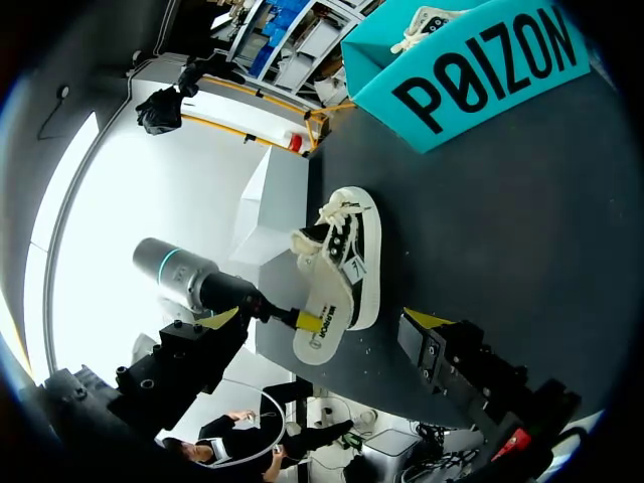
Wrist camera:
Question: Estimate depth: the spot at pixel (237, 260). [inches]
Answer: ~30.4 in

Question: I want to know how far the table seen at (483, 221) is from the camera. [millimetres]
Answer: ~204 mm

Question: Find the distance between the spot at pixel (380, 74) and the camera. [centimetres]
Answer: ~18.0 cm

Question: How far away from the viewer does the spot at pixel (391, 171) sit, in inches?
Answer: ~14.2 in

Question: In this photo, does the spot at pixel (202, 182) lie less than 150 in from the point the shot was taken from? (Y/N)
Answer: Y

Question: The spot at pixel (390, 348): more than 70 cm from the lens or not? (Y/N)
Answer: N

